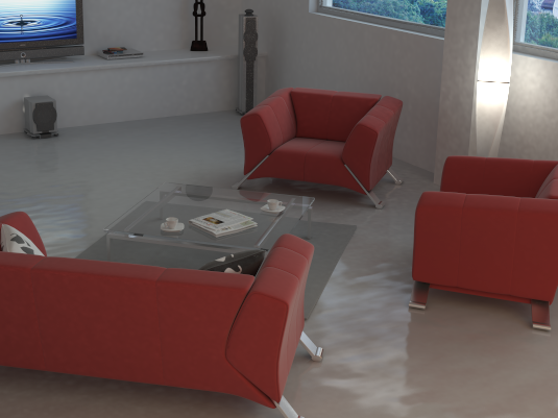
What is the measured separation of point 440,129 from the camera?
7.93 meters

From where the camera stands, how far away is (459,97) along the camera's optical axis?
302 inches

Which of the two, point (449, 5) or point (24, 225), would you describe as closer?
point (24, 225)

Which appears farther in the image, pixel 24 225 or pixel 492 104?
pixel 492 104

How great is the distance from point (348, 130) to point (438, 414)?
3783 mm

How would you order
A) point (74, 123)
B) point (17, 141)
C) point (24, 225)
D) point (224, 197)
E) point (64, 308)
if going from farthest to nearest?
point (74, 123) > point (17, 141) > point (224, 197) > point (24, 225) > point (64, 308)

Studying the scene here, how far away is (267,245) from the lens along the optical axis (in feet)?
18.9

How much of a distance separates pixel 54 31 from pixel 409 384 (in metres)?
6.42

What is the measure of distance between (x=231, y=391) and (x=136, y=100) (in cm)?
622

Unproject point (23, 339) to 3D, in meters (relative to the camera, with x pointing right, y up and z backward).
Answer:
(-1.22, -0.62, -4.37)

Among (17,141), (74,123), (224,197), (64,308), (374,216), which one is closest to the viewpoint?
(64,308)

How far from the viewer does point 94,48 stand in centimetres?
1022

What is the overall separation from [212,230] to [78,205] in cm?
182

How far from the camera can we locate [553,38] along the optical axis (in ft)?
23.5

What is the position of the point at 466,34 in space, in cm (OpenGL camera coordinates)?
(150, 140, -748)

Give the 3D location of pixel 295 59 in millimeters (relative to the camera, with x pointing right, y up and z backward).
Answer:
(182, 1641, -10139)

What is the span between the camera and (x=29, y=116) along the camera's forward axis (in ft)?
30.2

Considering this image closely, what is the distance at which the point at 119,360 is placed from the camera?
4328 mm

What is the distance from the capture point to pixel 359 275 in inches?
240

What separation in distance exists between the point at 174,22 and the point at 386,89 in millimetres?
3054

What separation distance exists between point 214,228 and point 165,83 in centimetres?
457

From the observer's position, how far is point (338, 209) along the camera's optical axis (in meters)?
7.38
